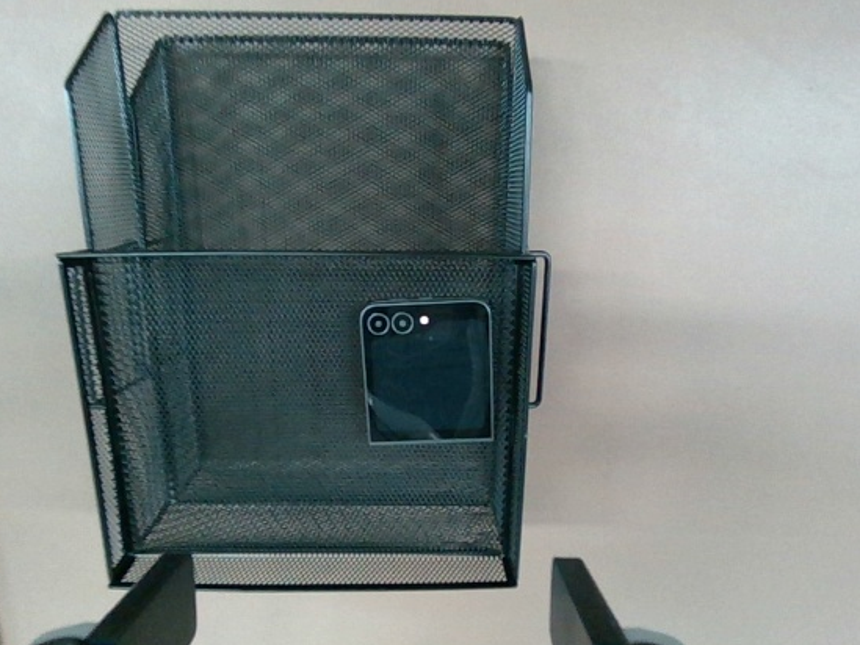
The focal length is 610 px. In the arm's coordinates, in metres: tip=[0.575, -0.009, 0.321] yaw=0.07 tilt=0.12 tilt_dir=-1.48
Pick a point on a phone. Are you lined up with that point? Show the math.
Phone: at (426, 348)
Going straight down, the gripper lands at: (395, 383)
Offset right in the picture ~ 0.017 m
Offset up in the picture ~ 0.020 m
Picture right, in the arm's axes = (cos(yaw), sin(yaw)) = (cos(0.07), sin(0.07)) = (0.998, 0.070)
Picture up, in the arm's axes = (-sin(yaw), cos(yaw)) = (-0.070, 0.998)
Move = offset right * picture right + offset up * picture up = 0.017 * (0.998, 0.070) + 0.020 * (-0.070, 0.998) = (0.016, 0.021) m
Goal = tip + move = (0.575, -0.009) + (0.016, 0.021) = (0.591, 0.012) m
Distance to move = sqrt(0.016**2 + 0.021**2) = 0.026 m
Lined up (within 0.02 m)? 0.026 >= 0.02, so no
